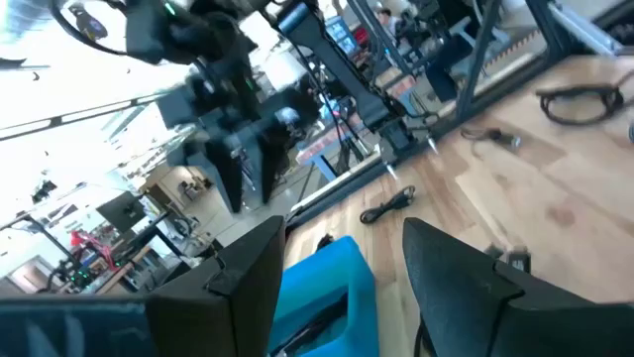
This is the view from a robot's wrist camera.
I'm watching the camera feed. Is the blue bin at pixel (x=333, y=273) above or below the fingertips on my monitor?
below
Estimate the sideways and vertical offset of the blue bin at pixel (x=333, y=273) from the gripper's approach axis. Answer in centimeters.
1.0 right, 23.9 down
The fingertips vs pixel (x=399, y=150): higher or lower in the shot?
lower
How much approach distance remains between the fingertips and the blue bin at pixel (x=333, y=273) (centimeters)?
31.1
